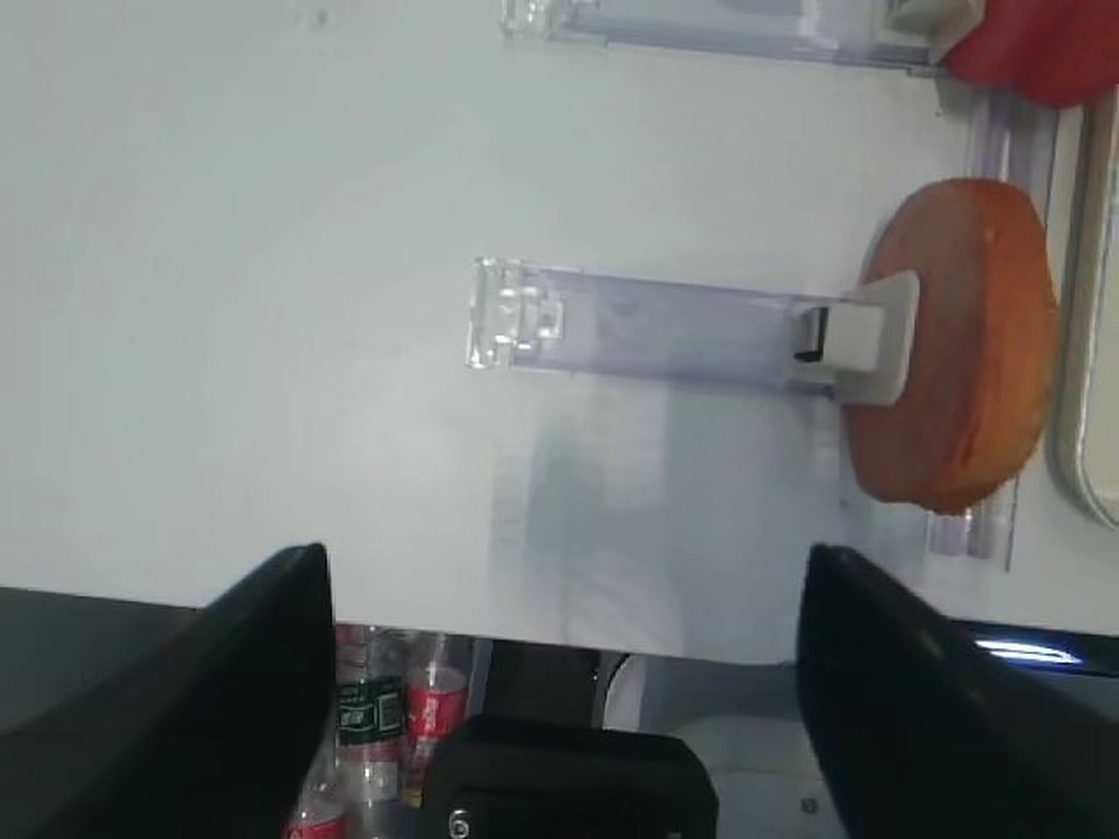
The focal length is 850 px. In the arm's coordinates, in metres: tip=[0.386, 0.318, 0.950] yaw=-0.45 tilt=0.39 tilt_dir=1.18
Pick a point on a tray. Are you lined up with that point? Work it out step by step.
Tray: at (1086, 437)
Spot straight below the gripper: (573, 468)
Error right in the image ≈ 0.175 m
Error up in the image ≈ 0.009 m
Image right, in the arm's axes = (cos(yaw), sin(yaw)) = (cos(-0.45), sin(-0.45)) = (0.900, -0.435)
Image up, in the arm's axes = (-sin(yaw), cos(yaw)) = (0.435, 0.900)
Move = error right × image right + error up × image up = 0.175 × (0.900, -0.435) + 0.009 × (0.435, 0.900) = (0.161, -0.068) m
Target = tip + move = (0.386, 0.318) + (0.161, -0.068) = (0.547, 0.250) m
Distance to move = √(0.161² + (-0.068)²) = 0.175 m
Lined up (within 0.02 m)? 0.175 ≥ 0.02, so no
